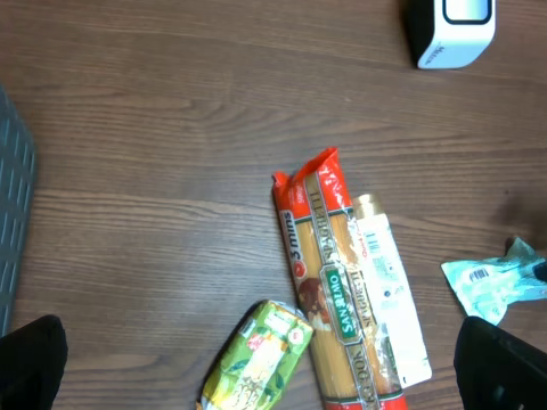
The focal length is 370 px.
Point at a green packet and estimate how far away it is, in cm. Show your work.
Position in the image: (246, 382)
Edge pixels: (227, 349), (288, 380)
Apparent size = √((288 - 227)² + (380 - 349)²) = 68 px
Real size ≈ 6.5 cm
Depth = focal length × real size / apparent size = 370 × 6.5 / 68 = 35.4 cm
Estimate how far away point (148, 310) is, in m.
0.380
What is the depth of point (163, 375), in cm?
36.8
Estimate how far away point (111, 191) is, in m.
0.401
